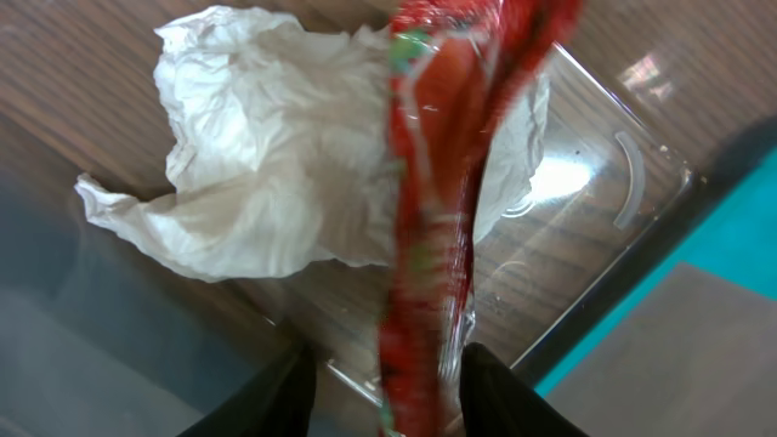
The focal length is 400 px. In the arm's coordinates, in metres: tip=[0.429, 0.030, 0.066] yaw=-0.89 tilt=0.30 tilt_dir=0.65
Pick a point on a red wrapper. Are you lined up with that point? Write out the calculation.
Red wrapper: pixel (446, 68)
Spot straight below the gripper: (386, 275)
Gap right in the image: about 0.015 m
Gap up in the image: about 0.073 m
Image right, in the arm's axes = (cos(yaw), sin(yaw)) = (cos(-0.89), sin(-0.89)) = (0.629, -0.777)
Image up, in the arm's axes = (-sin(yaw), cos(yaw)) = (0.777, 0.629)
Move = gap right * image right + gap up * image up = 0.015 * (0.629, -0.777) + 0.073 * (0.777, 0.629) = (0.066, 0.034) m
Goal = tip + move = (0.429, 0.030) + (0.066, 0.034) = (0.495, 0.064) m
Length of the move = sqrt(0.066^2 + 0.034^2) = 0.074 m
Lined up (within 0.02 m)? 0.074 >= 0.02, so no
